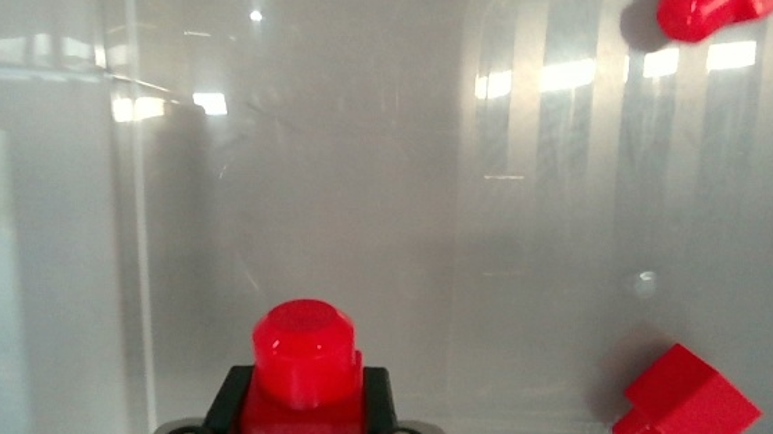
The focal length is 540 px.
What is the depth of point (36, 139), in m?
0.253
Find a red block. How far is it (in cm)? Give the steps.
Location: (301, 431)
Edge pixels: (242, 420), (363, 414)
Apparent size = √((363 − 242)² + (420 − 414)²) = 121 px
Actual size ≈ 2.9 cm
Distance = focal length × actual size / apparent size = 540 × 2.9 / 121 = 12.9 cm
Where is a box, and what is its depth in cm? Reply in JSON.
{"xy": [309, 154], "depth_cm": 25.0}
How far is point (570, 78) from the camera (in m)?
0.241
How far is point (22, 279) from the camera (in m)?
0.265
